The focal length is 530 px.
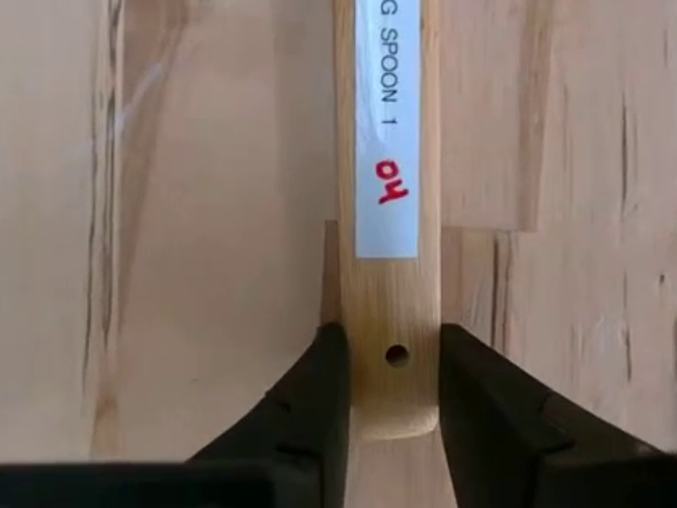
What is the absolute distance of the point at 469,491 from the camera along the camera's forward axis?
8.0 centimetres

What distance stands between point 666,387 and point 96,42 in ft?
0.431

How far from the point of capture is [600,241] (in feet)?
0.331

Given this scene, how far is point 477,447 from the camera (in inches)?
2.98

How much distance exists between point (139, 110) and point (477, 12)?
6.7cm

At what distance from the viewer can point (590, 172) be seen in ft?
0.326

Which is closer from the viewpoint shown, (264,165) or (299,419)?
(299,419)

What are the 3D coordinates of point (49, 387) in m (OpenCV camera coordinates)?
(-0.060, 0.028, 0.109)

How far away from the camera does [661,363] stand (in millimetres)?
103

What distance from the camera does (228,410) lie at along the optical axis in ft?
0.354

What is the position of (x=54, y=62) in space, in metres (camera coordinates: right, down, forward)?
(-0.055, -0.037, 0.100)

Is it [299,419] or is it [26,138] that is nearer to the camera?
[299,419]

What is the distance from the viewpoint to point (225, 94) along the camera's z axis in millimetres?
100

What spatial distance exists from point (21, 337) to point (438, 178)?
0.090 meters

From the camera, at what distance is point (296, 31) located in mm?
98

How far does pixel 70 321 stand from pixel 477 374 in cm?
8.1

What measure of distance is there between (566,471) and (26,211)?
0.104 meters

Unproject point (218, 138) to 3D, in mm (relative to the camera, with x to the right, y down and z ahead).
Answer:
(-23, -22, 101)

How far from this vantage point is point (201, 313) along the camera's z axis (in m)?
0.105

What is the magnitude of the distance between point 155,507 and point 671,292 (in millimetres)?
103
